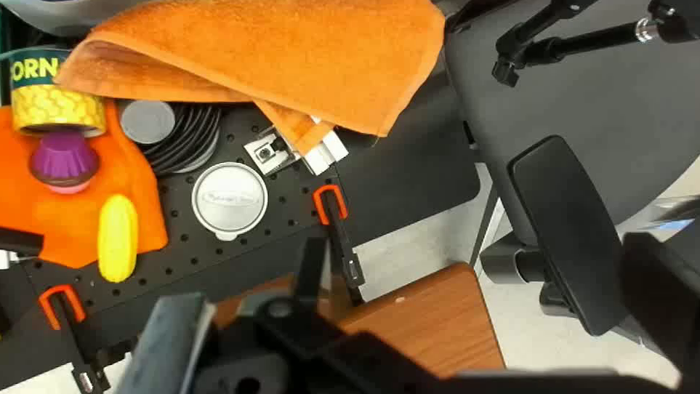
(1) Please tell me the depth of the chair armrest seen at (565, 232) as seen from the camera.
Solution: About 615 mm.
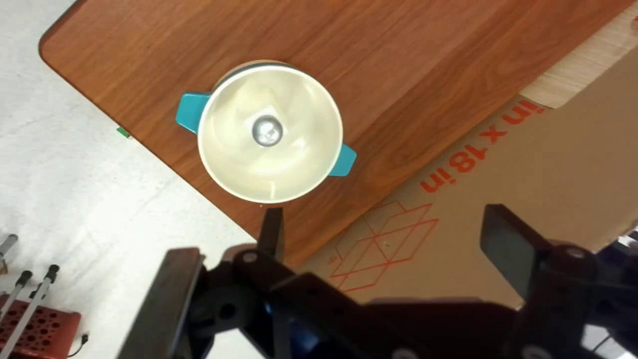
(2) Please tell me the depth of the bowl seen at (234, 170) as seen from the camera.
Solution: About 362 mm.
